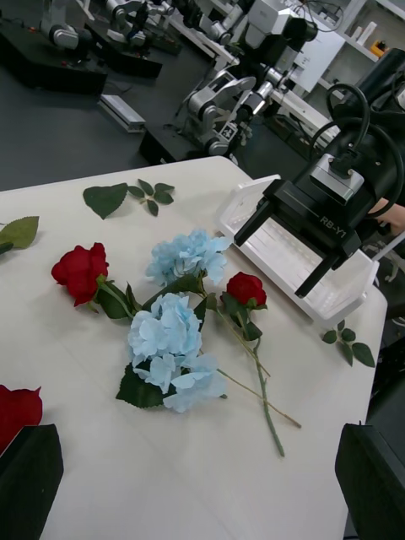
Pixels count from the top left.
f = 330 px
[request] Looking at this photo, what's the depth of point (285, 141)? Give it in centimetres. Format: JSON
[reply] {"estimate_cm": 482.6}
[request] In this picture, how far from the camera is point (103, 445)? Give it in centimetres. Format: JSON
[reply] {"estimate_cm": 37.0}
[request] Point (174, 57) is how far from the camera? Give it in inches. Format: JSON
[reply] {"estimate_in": 194.7}
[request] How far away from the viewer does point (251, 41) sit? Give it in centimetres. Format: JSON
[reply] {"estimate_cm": 201.4}
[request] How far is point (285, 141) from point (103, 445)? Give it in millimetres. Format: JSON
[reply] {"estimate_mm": 5102}
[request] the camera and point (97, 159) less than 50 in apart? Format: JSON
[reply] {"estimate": false}
